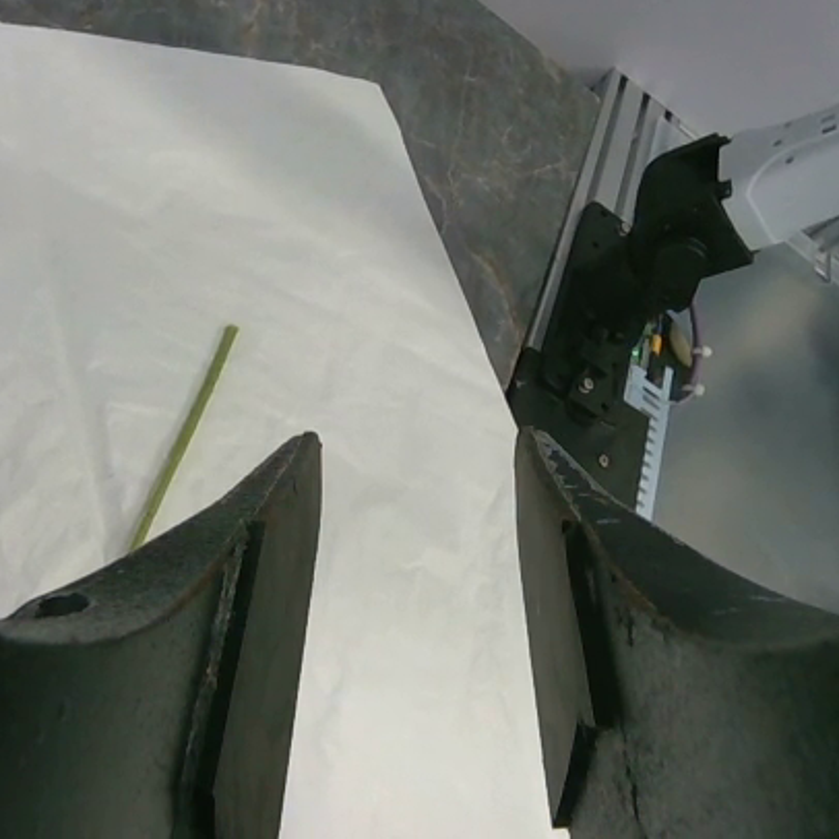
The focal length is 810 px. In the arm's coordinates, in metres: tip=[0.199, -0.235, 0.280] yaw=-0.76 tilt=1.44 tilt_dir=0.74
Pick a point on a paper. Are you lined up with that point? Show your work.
Paper: pixel (15, 224)
Spot straight below the gripper: (133, 667)
Offset right in the picture ≈ -0.097 m
Offset up in the picture ≈ 0.207 m
Picture right, in the arm's axes = (cos(yaw), sin(yaw)) = (cos(-0.76), sin(-0.76)) = (0.725, -0.689)
Picture up, in the arm's axes = (-sin(yaw), cos(yaw)) = (0.689, 0.725)
Move = offset right × picture right + offset up × picture up = -0.097 × (0.725, -0.689) + 0.207 × (0.689, 0.725) = (0.072, 0.217) m
Target = tip + move = (0.199, -0.235) + (0.072, 0.217) = (0.271, -0.018) m
Length of the move = √(0.072² + 0.217²) = 0.229 m
Lined up (within 0.02 m)? 0.229 ≥ 0.02, so no
